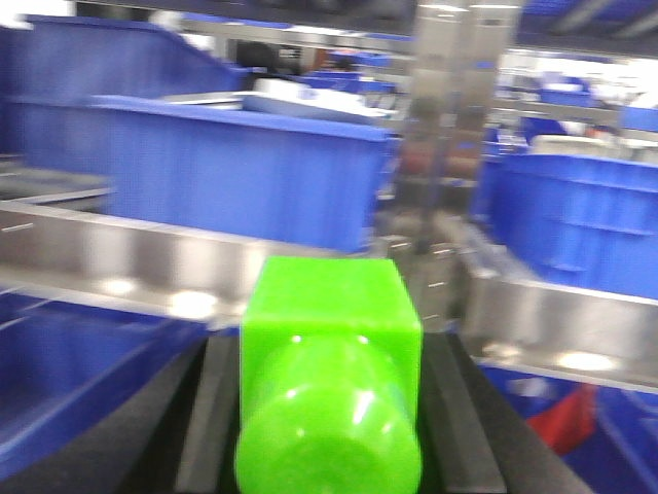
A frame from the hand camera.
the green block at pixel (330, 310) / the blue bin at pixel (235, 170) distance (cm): 53.5
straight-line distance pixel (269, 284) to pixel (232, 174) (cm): 52.3
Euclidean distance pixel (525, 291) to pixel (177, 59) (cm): 74.3
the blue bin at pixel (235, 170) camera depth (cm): 61.0
